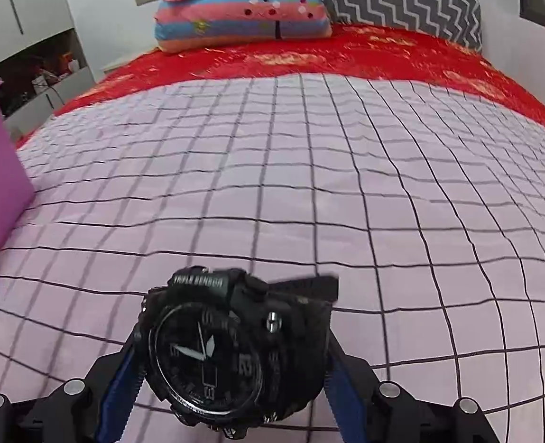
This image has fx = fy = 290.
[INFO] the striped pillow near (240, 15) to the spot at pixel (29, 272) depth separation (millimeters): 599
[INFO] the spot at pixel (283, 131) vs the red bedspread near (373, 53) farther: red bedspread near (373, 53)
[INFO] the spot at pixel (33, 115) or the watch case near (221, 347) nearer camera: watch case near (221, 347)
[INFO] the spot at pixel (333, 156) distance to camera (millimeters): 311
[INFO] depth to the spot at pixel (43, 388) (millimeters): 133
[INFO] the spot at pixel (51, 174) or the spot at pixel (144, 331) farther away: spot at pixel (51, 174)
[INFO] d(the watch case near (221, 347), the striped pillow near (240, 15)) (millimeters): 1041
